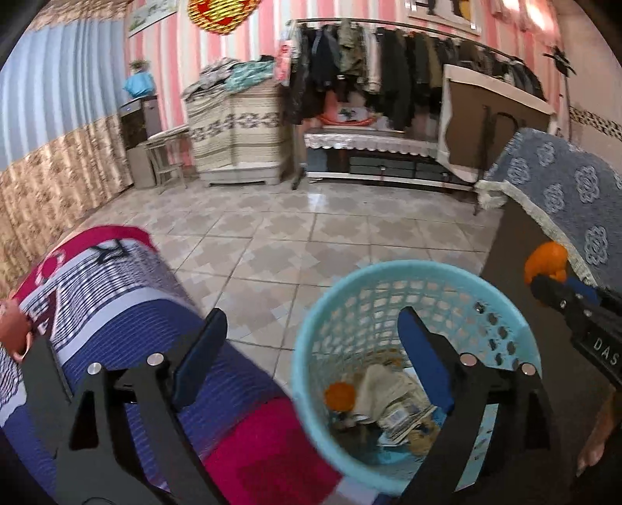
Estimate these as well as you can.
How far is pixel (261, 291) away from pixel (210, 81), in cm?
155.6 centimeters.
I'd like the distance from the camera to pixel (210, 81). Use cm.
134.3 centimeters.
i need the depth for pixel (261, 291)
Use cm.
91.8 centimeters.
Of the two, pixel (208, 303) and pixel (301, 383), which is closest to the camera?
Pixel (301, 383).
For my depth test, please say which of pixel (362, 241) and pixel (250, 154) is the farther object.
Pixel (250, 154).
